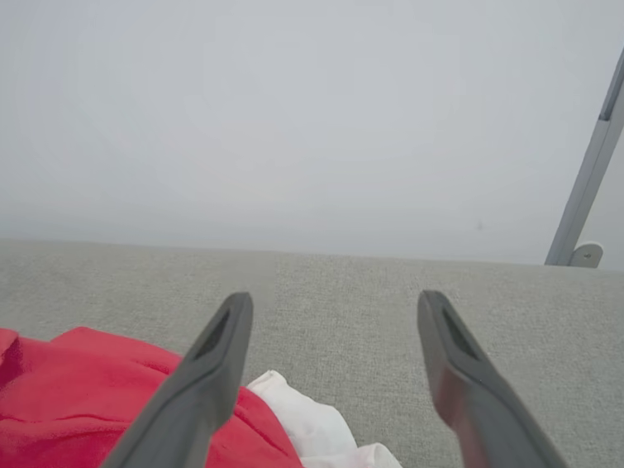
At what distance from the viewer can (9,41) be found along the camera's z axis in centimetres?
47.9

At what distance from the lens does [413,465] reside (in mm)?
238

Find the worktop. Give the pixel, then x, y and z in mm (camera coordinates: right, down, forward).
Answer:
(542, 308), at (198, 65, 348)

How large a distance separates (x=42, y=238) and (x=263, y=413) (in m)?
0.559

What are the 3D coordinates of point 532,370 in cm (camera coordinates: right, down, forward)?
(15.9, 9.8, 29.2)

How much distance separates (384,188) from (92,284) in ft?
1.148

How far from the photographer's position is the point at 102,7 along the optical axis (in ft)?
1.472

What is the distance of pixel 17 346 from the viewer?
235 mm

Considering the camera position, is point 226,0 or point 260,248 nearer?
point 226,0

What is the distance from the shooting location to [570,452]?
0.240 metres

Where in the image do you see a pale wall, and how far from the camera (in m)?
[211,85], 0.484 m

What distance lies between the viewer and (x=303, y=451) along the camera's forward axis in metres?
0.246

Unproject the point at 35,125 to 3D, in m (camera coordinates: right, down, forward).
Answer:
(-0.356, -0.140, 0.536)

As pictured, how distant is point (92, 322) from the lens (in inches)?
13.67

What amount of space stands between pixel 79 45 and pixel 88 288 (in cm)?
28.6

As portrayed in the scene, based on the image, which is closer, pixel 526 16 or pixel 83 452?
pixel 83 452

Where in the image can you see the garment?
(46,432)

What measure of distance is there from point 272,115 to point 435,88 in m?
0.191

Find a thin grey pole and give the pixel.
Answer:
[616, 102]

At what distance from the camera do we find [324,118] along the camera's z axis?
19.38 inches

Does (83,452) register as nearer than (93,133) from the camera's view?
Yes
